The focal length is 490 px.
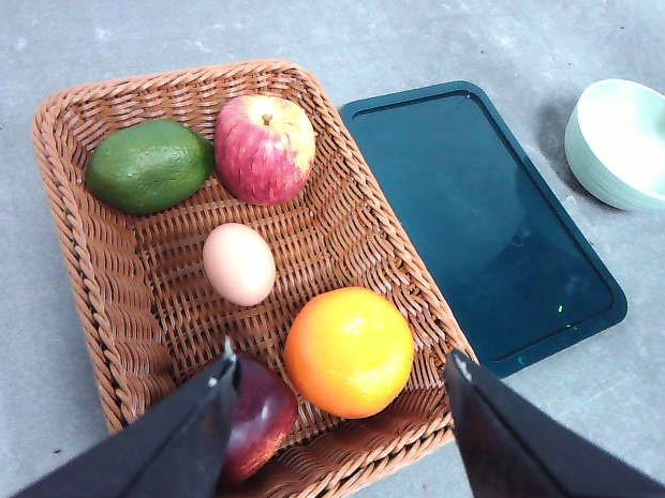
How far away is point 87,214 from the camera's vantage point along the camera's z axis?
11.94 inches

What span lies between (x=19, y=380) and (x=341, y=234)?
22.4 cm

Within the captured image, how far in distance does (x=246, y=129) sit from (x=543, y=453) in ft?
0.925

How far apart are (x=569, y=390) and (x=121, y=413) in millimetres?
307

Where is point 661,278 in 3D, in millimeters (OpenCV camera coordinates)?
(296, 27, 432)

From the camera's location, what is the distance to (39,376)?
30.6 centimetres

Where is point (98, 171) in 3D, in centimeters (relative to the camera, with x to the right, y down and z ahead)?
(-14.7, -4.9, 31.3)

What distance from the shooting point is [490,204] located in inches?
16.96

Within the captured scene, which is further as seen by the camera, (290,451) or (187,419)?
(290,451)

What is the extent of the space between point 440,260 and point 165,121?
22.9cm

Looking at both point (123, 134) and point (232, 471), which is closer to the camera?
point (232, 471)

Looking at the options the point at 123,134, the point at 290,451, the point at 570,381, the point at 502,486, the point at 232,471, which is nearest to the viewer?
the point at 502,486

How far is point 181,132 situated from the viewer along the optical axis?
334mm

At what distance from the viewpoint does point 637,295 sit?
41.8 centimetres

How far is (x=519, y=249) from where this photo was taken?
41.3 cm

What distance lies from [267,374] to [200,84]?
221mm

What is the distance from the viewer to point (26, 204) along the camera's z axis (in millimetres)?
356

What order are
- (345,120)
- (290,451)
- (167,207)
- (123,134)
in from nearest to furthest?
(290,451), (123,134), (167,207), (345,120)

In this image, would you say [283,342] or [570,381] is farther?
[570,381]

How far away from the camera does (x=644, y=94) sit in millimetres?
499

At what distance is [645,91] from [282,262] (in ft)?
1.382

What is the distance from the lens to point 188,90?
0.359 metres

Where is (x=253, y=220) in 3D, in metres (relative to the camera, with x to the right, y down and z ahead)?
(-0.060, -0.022, 0.372)
